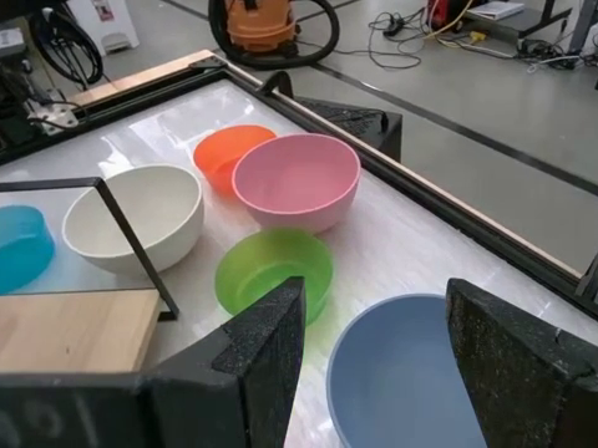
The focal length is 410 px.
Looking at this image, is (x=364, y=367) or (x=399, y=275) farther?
(x=399, y=275)

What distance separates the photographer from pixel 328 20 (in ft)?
11.40

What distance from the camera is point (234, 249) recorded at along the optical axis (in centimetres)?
43.9

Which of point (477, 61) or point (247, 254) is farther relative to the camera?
point (477, 61)

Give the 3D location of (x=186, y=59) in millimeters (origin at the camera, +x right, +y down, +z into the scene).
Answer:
(-253, -375, 951)

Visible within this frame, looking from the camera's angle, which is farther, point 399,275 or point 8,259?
point 8,259

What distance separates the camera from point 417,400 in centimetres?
32.5

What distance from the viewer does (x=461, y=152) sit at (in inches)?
77.30

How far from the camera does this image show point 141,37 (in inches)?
154.74

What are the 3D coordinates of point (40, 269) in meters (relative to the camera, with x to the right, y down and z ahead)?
(-0.316, 0.056, 0.530)

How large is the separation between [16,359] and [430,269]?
0.41 meters

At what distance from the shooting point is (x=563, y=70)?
2.42 meters

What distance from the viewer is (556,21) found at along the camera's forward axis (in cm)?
270.2

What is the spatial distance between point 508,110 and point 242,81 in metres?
1.91

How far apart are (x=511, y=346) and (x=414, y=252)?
0.40 meters

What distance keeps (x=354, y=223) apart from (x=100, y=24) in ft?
13.64

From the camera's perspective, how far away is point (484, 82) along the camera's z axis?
2.44m

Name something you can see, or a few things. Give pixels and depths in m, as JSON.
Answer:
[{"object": "blue bowl", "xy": [404, 375], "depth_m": 0.336}]
